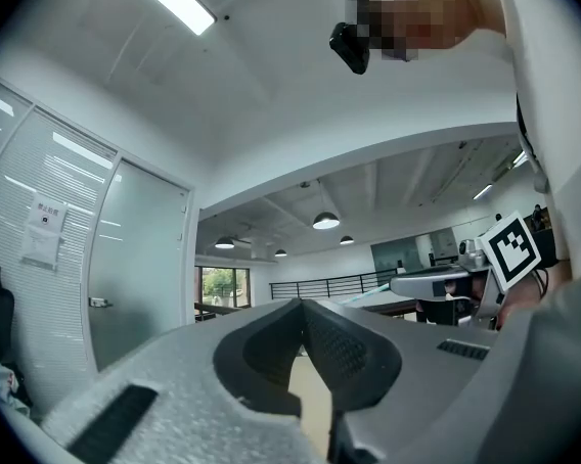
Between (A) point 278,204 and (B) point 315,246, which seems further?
(B) point 315,246

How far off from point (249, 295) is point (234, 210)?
411.8 centimetres

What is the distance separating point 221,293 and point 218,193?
5154 millimetres

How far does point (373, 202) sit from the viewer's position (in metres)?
5.365

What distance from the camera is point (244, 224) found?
5.460m

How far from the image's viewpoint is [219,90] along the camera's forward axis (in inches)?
61.83

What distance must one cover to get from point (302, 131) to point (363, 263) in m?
6.060

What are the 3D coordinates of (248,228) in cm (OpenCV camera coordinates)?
(-157.9, -12.8, 566.1)

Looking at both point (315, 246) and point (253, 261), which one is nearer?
point (253, 261)

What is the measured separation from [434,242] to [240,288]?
346.42 inches

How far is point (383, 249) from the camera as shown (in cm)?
606.0

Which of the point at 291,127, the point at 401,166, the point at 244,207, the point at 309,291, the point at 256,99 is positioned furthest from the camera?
the point at 309,291

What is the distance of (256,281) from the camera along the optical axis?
22.157 ft

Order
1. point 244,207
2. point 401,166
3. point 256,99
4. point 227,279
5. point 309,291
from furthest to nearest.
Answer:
point 309,291 > point 227,279 > point 244,207 > point 401,166 > point 256,99

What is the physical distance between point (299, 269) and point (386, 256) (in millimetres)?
3931

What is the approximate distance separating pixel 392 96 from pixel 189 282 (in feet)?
9.273

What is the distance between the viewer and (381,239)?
19.717 ft

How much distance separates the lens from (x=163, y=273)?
4.320ft

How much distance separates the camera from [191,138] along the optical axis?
1753 millimetres

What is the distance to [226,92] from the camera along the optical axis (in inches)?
63.79

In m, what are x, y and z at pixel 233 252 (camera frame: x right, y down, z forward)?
(-1.979, 0.737, 5.240)

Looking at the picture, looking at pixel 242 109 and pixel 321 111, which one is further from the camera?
pixel 242 109

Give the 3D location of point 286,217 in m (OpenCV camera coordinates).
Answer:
(-0.131, -0.532, 5.509)
